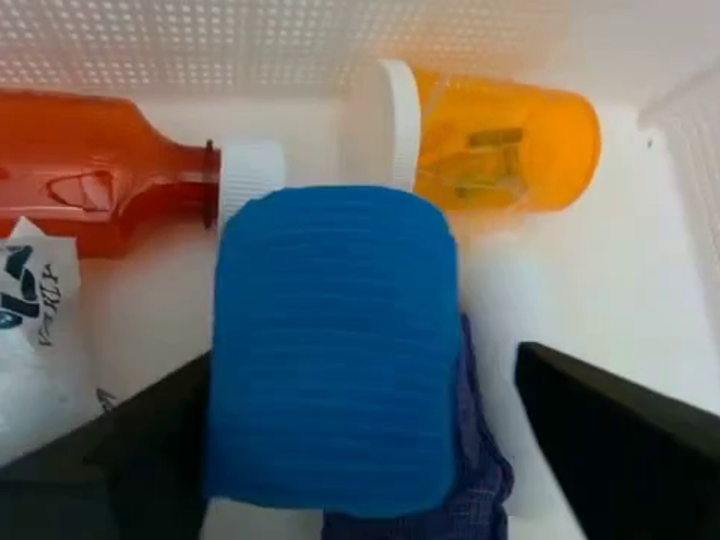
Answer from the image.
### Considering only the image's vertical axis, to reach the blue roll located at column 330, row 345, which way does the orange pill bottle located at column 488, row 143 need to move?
down

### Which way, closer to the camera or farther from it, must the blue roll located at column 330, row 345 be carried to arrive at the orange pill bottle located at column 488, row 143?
farther

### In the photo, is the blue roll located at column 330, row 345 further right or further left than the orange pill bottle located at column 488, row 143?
left

